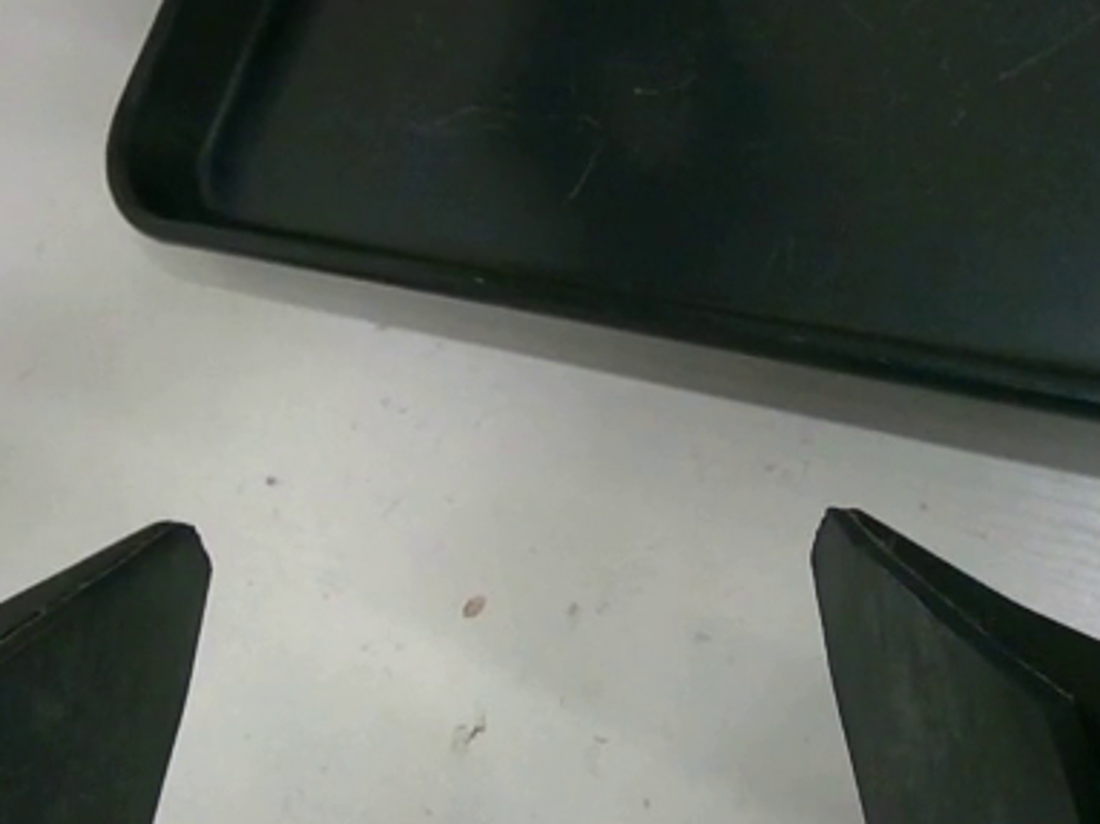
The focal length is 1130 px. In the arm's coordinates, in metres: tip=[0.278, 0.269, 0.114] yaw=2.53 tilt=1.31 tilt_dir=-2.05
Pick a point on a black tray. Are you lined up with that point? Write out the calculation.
Black tray: pixel (995, 47)
Where the gripper would land if lowered vertically: (728, 653)
Gap right in the image ≈ 0.071 m
Gap up in the image ≈ 0.121 m
Image right, in the arm's axes = (cos(yaw), sin(yaw)) = (cos(2.53), sin(2.53)) = (-0.819, 0.574)
Image up, in the arm's axes = (-sin(yaw), cos(yaw)) = (-0.574, -0.819)
Move = gap right * image right + gap up * image up = 0.071 * (-0.819, 0.574) + 0.121 * (-0.574, -0.819) = (-0.128, -0.058) m
Target = tip + move = (0.278, 0.269) + (-0.128, -0.058) = (0.150, 0.211) m
Length of the move = sqrt((-0.128)^2 + (-0.058)^2) = 0.141 m
Lined up (within 0.02 m)? 0.141 >= 0.02, so no
